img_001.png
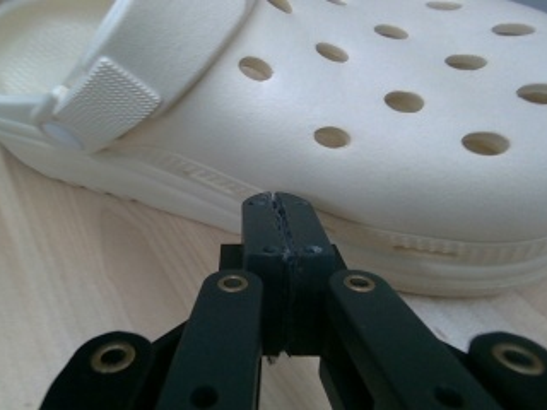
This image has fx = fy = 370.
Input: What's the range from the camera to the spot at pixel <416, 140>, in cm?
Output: 9.9 centimeters.
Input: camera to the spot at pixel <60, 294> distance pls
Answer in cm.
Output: 15.9 centimeters.
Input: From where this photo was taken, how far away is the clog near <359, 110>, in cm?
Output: 10.3 centimeters.
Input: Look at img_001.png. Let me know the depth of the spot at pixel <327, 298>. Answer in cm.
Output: 7.3 centimeters.
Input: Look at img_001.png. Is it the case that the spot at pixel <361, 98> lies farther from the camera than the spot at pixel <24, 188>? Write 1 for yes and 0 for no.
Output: 0
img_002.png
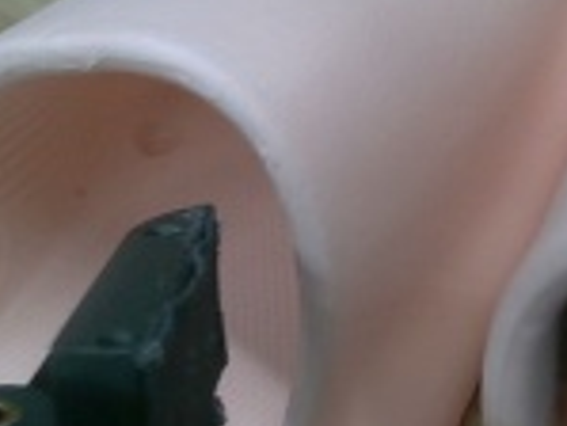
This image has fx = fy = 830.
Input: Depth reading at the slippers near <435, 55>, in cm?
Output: 12.1 centimeters.
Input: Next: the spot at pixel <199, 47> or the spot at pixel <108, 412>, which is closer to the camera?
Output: The spot at pixel <108, 412>.
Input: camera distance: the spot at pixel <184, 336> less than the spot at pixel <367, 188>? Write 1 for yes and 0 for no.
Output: 1
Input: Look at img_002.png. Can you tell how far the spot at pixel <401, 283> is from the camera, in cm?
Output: 11.3 centimeters.
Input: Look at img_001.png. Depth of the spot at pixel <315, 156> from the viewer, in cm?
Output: 10.6 centimeters.
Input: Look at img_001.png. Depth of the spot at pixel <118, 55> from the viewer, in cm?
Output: 10.4 centimeters.
